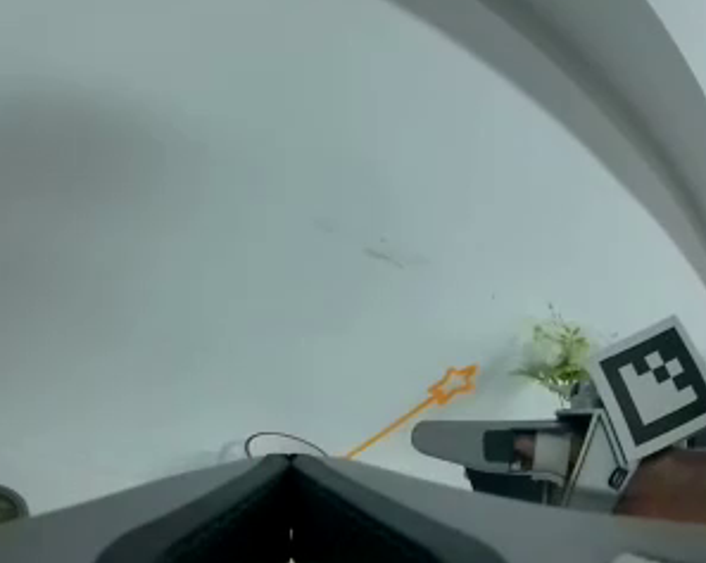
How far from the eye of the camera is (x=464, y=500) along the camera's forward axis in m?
0.079

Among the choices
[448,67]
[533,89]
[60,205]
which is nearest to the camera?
[60,205]

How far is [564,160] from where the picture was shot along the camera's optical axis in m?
0.509

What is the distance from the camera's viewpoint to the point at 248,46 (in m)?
0.290

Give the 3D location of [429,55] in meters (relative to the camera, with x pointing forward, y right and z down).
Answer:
(0.382, 0.096, -0.262)

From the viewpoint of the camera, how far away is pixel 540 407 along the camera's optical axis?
0.540 m

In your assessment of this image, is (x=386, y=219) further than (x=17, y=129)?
Yes

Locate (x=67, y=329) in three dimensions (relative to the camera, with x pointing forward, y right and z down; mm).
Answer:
(243, -239, 42)

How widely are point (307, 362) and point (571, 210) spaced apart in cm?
46.2

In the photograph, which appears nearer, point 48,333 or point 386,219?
point 48,333

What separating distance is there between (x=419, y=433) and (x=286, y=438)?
6.20 inches

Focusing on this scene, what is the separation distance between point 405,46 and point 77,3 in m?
0.340

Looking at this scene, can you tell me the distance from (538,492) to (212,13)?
47.2 cm

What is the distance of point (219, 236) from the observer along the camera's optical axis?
298 millimetres

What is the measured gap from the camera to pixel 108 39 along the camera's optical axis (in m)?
0.232

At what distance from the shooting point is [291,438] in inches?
13.73

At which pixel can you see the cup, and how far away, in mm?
(274, 443), 341 mm

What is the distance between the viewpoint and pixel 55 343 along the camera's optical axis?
239 millimetres
